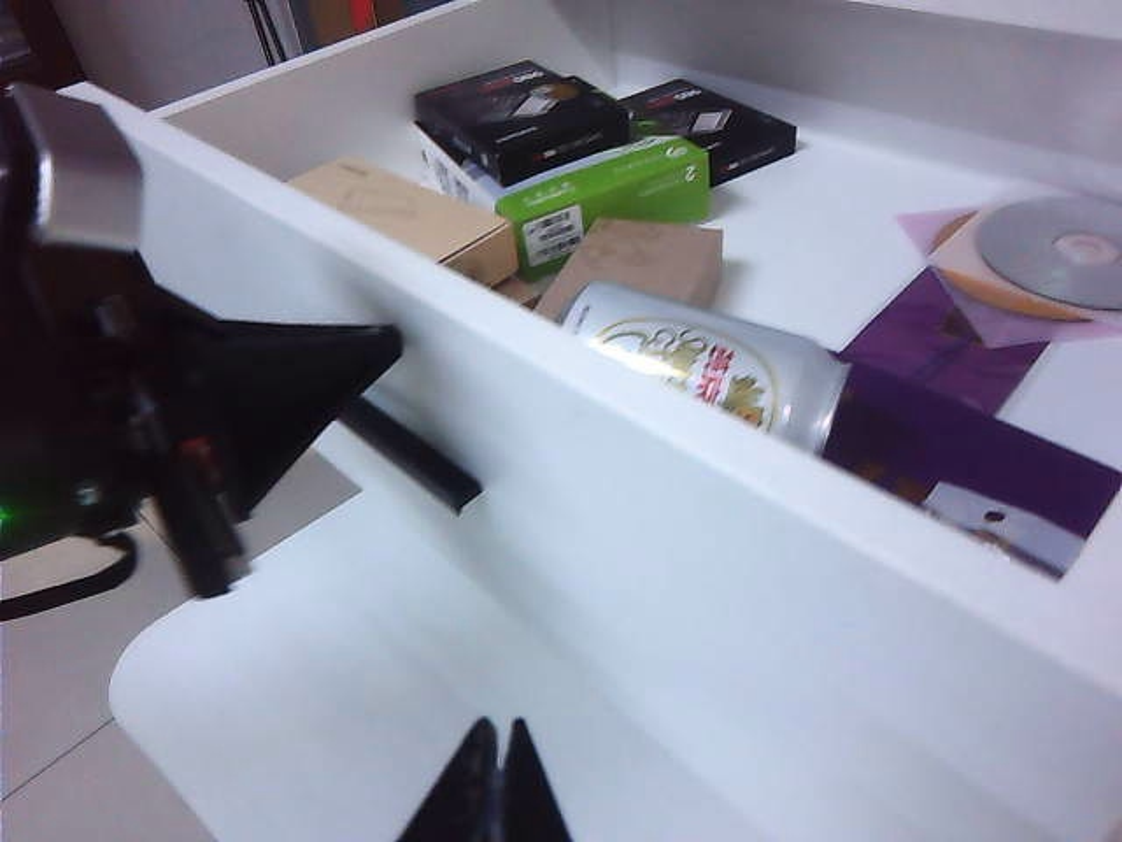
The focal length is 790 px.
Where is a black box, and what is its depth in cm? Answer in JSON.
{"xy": [519, 118], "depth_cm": 53.3}
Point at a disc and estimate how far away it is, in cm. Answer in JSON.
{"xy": [1054, 246], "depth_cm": 47.6}
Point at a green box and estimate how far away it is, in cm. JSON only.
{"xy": [653, 179], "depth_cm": 51.3}
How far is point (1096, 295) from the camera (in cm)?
43.9
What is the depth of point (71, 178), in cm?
18.9
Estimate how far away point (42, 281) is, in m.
0.211
